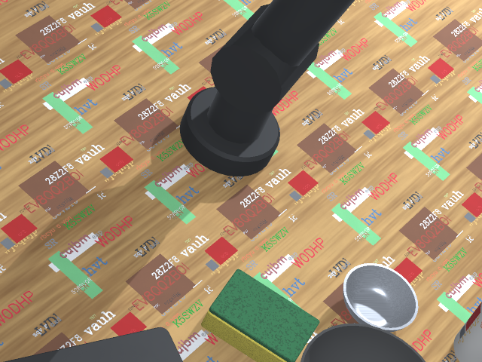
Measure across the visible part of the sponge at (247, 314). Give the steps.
Physical size ≈ 10.5 cm
Endpoints: (218, 296), (301, 349)
Apparent size = √((301 - 218)² + (349 - 296)²) = 98 px
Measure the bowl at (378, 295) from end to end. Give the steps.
Physical size ≈ 8.6 cm
Endpoints: (344, 286), (417, 307)
Apparent size = √((417 - 344)² + (307 - 286)²) = 76 px
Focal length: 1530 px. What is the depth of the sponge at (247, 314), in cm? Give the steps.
Depth = focal length × physical size / apparent size = 1530 × 10.5 / 98 = 163.9 cm
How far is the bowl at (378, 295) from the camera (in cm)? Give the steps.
Depth = focal length × physical size / apparent size = 1530 × 8.6 / 76 = 173.1 cm
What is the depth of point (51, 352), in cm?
153.3
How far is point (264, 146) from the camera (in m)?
1.78
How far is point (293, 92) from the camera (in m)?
1.90
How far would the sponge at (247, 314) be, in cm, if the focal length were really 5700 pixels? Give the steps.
Depth = focal length × physical size / apparent size = 5700 × 10.5 / 98 = 610.7 cm
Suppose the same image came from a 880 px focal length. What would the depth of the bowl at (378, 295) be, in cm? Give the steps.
Depth = focal length × physical size / apparent size = 880 × 8.6 / 76 = 99.6 cm
